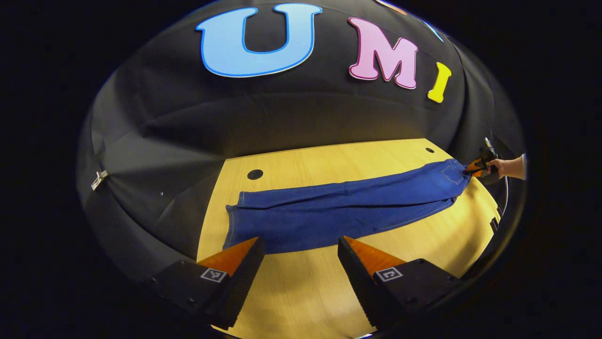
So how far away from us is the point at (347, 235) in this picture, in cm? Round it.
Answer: 29
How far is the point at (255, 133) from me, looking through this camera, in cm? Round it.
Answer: 48
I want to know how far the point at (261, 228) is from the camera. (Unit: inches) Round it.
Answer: 12
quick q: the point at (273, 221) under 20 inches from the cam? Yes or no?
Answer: yes
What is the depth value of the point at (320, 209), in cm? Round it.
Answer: 35
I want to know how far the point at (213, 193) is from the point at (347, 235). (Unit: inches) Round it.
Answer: 16
